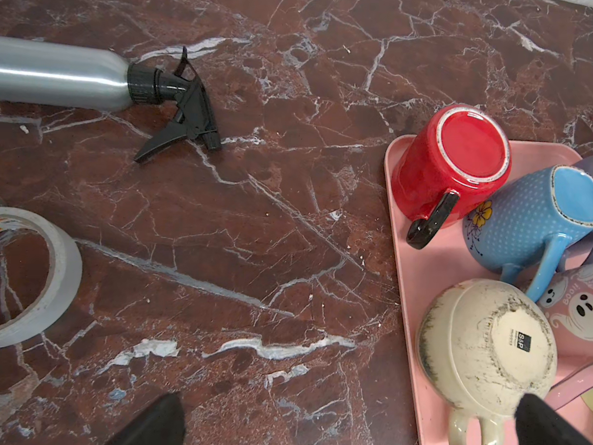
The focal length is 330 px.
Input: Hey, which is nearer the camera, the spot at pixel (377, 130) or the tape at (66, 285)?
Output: The tape at (66, 285)
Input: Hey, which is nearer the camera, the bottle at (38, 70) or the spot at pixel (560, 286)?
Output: The spot at pixel (560, 286)
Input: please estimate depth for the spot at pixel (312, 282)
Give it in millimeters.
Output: ~305 millimeters
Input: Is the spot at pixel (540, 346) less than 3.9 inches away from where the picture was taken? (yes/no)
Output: No
